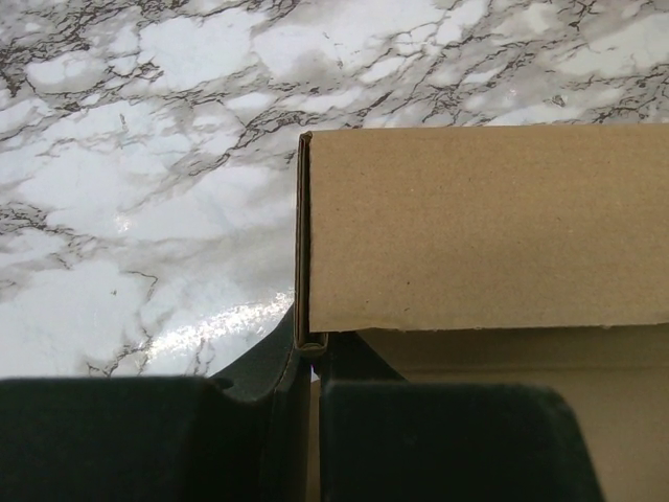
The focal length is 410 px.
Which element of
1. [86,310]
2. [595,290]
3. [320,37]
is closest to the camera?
[595,290]

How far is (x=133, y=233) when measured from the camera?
0.189 m

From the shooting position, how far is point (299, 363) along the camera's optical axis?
8.7cm

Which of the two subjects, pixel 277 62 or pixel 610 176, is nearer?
pixel 610 176

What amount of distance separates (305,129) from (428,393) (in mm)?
180

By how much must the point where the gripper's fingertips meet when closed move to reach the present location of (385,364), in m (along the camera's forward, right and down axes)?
(-0.063, 0.016, 0.004)

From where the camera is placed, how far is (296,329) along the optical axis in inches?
3.63

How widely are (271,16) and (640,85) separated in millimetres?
186

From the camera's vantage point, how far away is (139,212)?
19.1 centimetres

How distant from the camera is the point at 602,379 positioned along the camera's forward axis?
0.561ft

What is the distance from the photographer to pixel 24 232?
190 mm

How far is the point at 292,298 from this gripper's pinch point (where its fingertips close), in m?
0.036

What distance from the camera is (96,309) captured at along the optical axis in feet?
0.602

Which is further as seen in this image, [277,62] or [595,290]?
[277,62]

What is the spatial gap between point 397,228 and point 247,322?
0.365 feet

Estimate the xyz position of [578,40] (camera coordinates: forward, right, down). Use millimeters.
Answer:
(202, 120, -107)

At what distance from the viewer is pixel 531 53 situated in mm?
201

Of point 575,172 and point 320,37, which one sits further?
point 320,37

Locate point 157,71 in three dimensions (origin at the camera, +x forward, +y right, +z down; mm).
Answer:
(203, -90, -92)

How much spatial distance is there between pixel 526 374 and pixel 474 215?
0.112m

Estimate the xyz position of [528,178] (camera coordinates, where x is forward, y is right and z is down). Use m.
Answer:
(0.093, 0.044, -0.018)

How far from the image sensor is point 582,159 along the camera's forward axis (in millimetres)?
95

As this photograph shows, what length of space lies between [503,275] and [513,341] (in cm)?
9.9

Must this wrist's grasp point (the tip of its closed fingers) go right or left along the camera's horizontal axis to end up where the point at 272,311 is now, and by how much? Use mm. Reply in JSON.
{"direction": "left", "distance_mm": 22}

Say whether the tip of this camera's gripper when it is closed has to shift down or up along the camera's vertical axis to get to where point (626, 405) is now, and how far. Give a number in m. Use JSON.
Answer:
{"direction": "down", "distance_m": 0.043}

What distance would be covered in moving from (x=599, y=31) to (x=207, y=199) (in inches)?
8.27

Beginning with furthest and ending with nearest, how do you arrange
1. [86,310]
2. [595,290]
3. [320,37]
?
[320,37], [86,310], [595,290]
